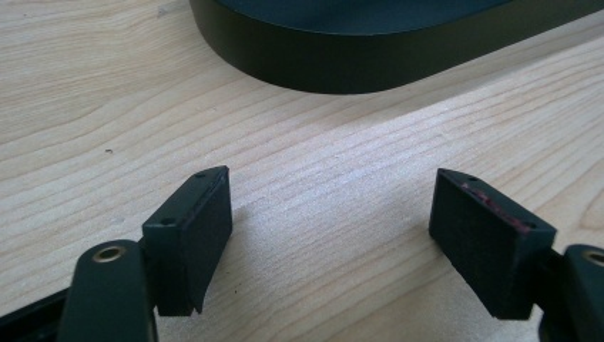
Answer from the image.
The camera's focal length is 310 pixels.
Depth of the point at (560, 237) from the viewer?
~0.108 metres.
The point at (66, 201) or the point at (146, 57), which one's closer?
The point at (66, 201).
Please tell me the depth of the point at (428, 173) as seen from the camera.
~0.120 metres.
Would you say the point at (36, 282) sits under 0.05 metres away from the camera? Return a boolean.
False
